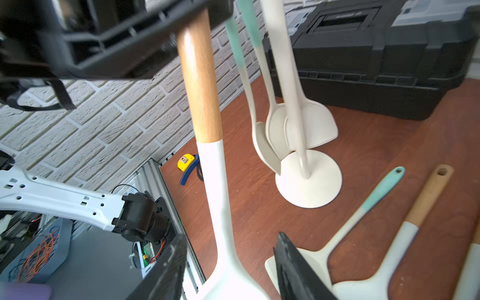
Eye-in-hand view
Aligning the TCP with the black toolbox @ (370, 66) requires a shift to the right.
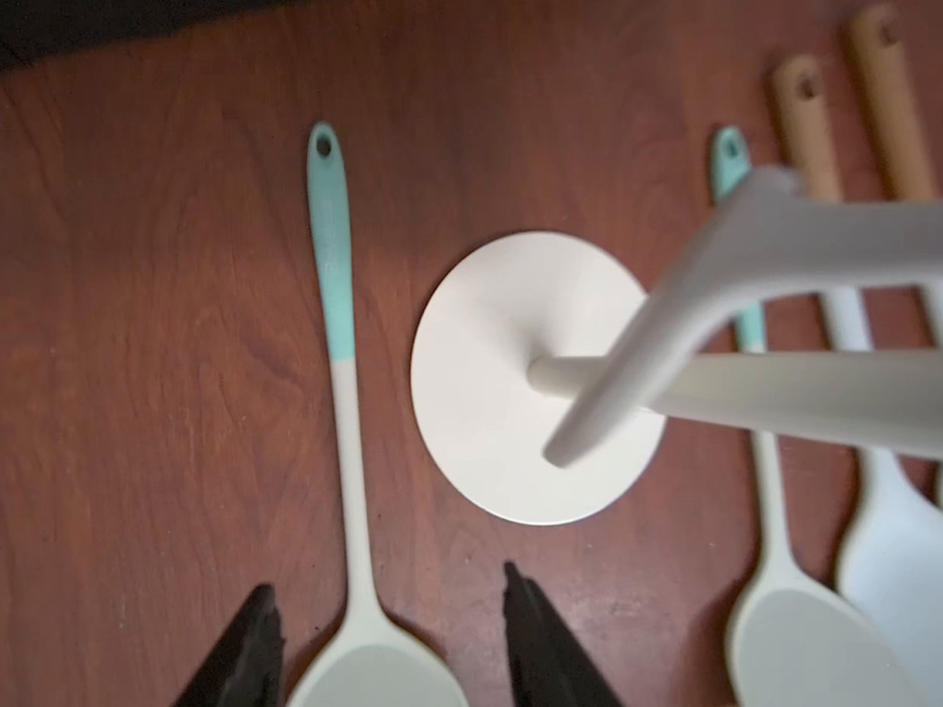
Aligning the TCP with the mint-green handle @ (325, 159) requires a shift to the left.
